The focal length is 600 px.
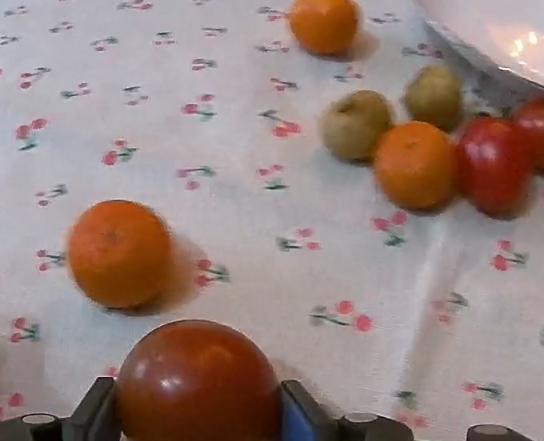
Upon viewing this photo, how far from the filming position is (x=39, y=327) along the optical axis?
0.623ft

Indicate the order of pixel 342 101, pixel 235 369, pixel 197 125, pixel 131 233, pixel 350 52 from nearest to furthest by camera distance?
pixel 235 369
pixel 131 233
pixel 342 101
pixel 197 125
pixel 350 52

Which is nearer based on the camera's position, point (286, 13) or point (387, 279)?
point (387, 279)

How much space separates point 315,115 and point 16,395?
163 millimetres

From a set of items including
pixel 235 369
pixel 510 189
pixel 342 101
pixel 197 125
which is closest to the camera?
pixel 235 369

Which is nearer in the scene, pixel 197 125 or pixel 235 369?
pixel 235 369

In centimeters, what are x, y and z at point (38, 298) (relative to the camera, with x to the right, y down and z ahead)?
(-8.2, 2.7, 19.7)

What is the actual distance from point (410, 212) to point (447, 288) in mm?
34

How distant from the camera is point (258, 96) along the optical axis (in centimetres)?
26.0

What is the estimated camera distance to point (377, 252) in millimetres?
207

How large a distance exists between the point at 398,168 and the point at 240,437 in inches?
4.76

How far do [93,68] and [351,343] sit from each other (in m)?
0.19

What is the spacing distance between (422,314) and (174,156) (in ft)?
0.38

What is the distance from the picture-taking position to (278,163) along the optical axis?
0.23 meters

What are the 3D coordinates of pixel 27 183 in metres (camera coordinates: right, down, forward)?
(-0.100, -0.016, 0.231)

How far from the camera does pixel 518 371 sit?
176mm

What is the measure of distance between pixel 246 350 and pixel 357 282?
3.09 inches

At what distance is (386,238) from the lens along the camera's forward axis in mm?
211

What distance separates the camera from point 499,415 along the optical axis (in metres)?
0.17

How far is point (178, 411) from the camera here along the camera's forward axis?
12.0cm

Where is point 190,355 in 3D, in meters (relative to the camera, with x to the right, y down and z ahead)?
(-0.017, 0.029, 0.124)

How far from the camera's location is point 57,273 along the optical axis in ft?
0.67

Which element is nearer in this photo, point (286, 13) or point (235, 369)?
point (235, 369)
